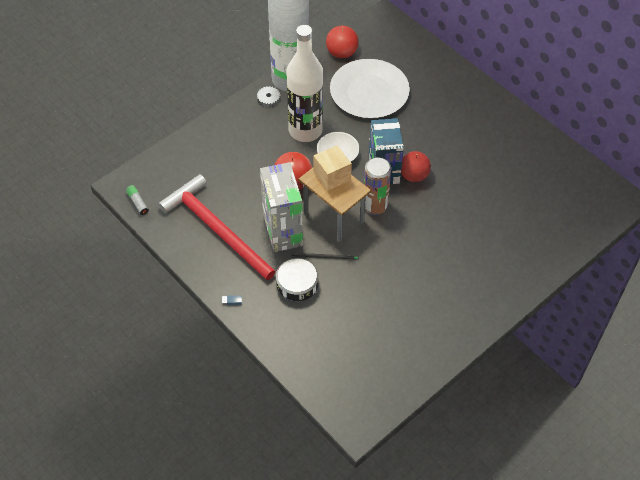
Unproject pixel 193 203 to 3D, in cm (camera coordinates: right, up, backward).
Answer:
(-26.4, 7.6, -211.8)

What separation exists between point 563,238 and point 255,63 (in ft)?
5.783

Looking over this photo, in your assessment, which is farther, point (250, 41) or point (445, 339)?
point (250, 41)

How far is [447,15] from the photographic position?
2348 mm

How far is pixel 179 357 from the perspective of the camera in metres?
2.926

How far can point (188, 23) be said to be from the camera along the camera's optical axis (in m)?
3.691

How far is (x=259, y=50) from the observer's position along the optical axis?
11.861 ft

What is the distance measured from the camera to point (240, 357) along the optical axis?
2.927m

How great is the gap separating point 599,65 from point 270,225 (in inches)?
29.13

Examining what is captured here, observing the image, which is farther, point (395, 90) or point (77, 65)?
point (77, 65)

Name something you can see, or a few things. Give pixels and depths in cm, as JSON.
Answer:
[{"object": "box", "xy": [282, 206], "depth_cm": 195.7}, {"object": "block", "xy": [332, 167], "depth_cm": 199.1}]

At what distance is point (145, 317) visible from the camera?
9.844 ft

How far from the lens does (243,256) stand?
2054mm

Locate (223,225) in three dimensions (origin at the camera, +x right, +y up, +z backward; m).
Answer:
(-0.199, 0.030, -2.088)

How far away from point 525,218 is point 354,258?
0.376m

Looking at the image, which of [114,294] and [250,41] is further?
[250,41]

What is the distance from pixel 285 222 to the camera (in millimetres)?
2003

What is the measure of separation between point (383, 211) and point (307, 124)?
0.258m
